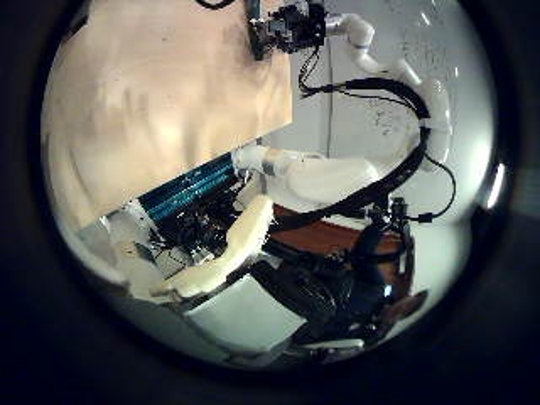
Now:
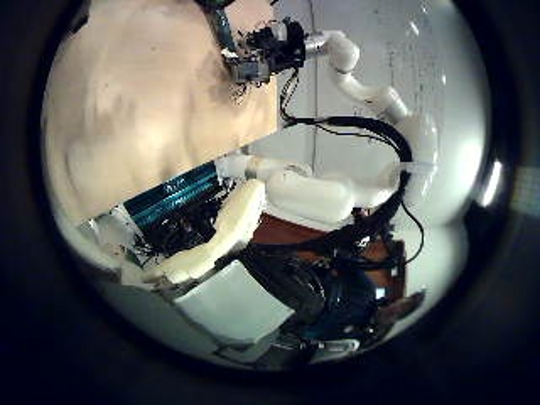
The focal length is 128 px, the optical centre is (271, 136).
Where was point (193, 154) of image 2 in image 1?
[211, 142]
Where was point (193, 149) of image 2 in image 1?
[211, 137]
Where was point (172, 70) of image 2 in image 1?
[186, 57]
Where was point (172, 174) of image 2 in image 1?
[188, 167]
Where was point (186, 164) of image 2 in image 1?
[203, 154]
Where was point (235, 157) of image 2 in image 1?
[251, 149]
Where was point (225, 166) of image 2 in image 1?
[241, 158]
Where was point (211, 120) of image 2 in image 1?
[228, 109]
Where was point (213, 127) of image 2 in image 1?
[230, 116]
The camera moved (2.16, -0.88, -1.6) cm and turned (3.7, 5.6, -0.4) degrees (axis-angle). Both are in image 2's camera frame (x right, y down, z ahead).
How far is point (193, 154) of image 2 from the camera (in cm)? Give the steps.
Match in image 1: (211, 142)
Lens distortion: too large to triangulate
Estimated depth ≈ 31.6 cm
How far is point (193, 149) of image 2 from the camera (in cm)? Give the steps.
Match in image 1: (211, 137)
Lens distortion: too large to triangulate
Estimated depth ≈ 31.6 cm
